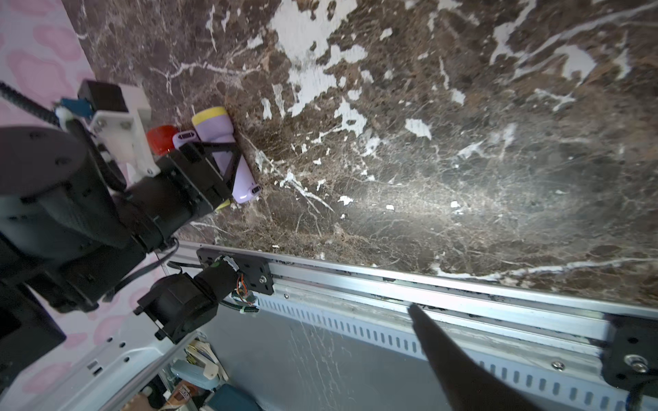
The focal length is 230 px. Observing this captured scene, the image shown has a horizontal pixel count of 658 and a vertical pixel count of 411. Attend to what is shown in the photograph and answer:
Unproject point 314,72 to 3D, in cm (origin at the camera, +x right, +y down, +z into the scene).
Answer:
(-2.0, -14.0, 26.5)

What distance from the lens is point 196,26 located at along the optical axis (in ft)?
1.076

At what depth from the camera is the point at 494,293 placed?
9.38 inches

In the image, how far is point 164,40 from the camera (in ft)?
1.204

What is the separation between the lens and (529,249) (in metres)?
0.210

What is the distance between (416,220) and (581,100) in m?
0.152

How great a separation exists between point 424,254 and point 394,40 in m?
0.209

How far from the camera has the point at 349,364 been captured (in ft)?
1.320

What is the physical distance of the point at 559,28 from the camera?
166 mm

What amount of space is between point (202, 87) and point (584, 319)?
0.524 meters

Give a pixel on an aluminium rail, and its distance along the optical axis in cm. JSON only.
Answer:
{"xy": [427, 284], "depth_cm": 27.1}

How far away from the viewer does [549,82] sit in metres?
0.175

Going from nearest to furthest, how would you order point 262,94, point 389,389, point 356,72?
point 356,72
point 262,94
point 389,389

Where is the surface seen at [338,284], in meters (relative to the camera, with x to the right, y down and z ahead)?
(0.010, 0.113, 0.345)

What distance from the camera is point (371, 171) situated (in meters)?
0.265

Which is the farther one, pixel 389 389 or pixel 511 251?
pixel 389 389

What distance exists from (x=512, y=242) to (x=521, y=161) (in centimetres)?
7.0

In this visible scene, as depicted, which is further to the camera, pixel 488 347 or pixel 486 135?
pixel 488 347
